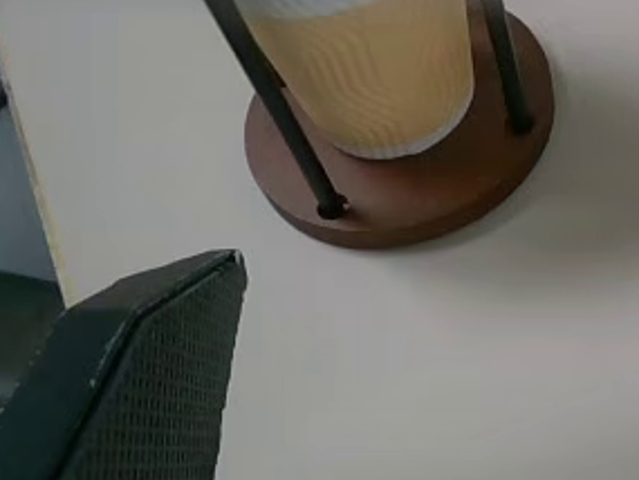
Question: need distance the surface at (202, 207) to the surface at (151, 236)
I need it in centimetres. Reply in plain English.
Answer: A string stretched from the surface at (202, 207) to the surface at (151, 236) would measure 1.9 cm.

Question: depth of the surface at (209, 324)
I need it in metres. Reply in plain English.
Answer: The surface at (209, 324) has a depth from the camera of 0.095 m.

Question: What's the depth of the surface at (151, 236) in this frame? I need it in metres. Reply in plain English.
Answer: The surface at (151, 236) sits 0.302 m from the camera.

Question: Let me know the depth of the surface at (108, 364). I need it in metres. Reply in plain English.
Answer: The surface at (108, 364) has a depth from the camera of 0.074 m.

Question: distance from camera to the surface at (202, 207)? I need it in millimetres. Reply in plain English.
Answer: The surface at (202, 207) appears at a camera distance of 302 mm.

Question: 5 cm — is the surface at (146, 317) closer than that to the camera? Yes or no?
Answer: No

